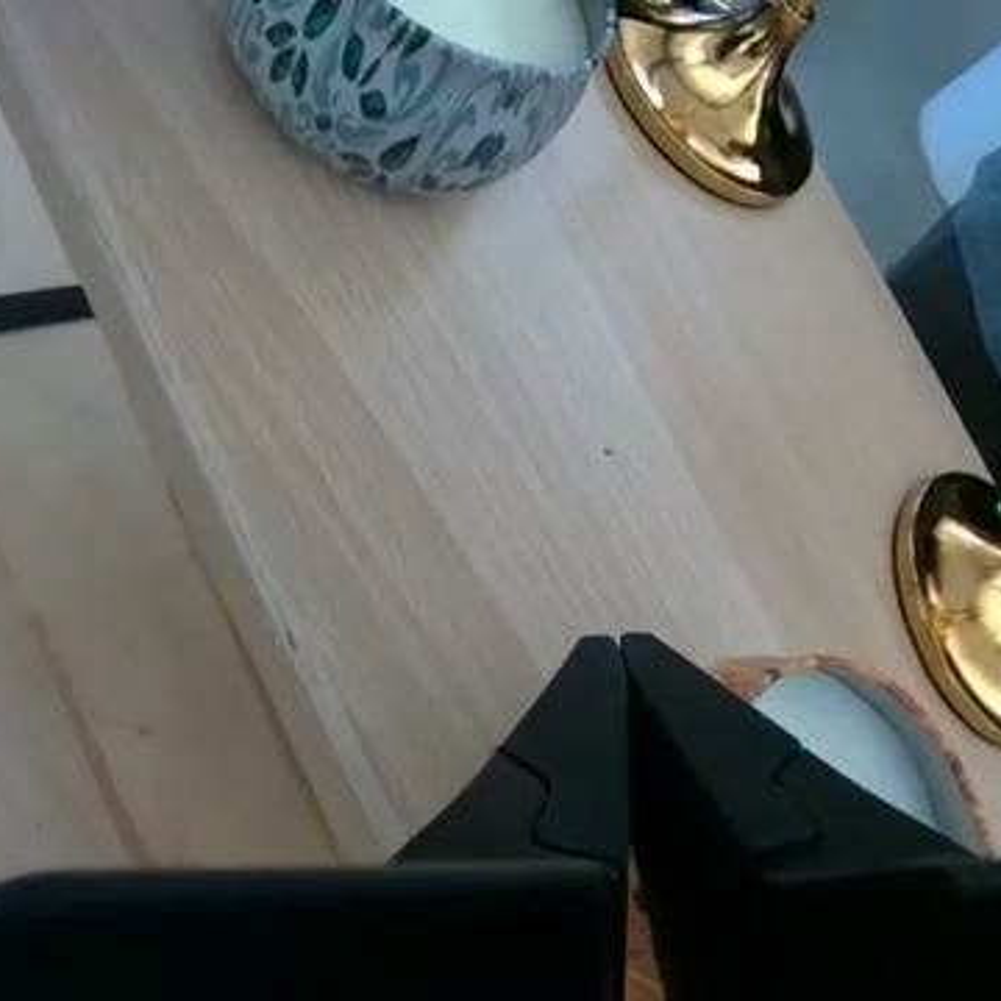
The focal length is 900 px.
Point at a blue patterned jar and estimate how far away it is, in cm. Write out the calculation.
Location: (426, 115)
Edge pixels: (259, 97), (582, 97)
Apparent span = 582 − 259 = 323 px
Actual span ≈ 5.0 cm
Depth = focal length × actual span / apparent span = 900 × 5.0 / 323 = 13.9 cm
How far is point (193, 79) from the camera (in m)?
0.143
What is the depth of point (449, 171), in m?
0.144
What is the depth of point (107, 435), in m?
0.265
